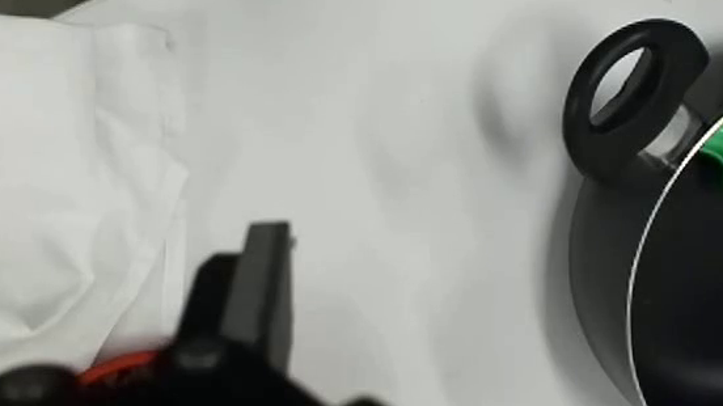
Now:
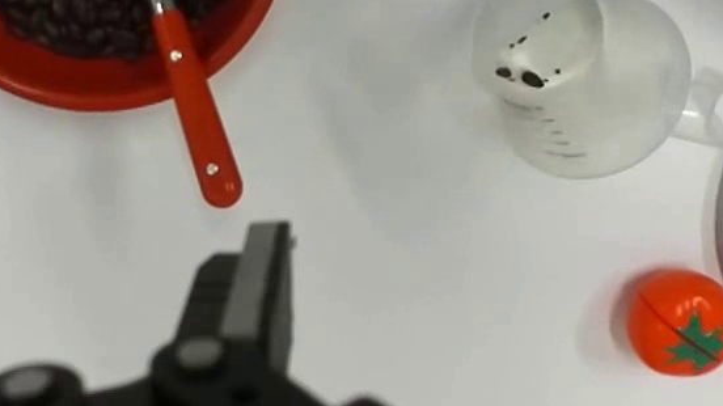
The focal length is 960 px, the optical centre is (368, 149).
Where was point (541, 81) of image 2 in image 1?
out of view
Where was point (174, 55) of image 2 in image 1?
out of view
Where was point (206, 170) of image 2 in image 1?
out of view
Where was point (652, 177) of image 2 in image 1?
out of view
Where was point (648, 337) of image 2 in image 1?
out of view
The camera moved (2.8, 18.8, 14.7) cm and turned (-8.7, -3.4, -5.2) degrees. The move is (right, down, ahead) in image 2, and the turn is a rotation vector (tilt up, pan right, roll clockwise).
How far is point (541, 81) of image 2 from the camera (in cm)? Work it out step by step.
Match in image 1: out of view, so can't triangulate
Estimated depth ≈ 45.9 cm
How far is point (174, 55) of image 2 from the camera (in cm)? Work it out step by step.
Match in image 1: out of view, so can't triangulate
Estimated depth ≈ 40.7 cm
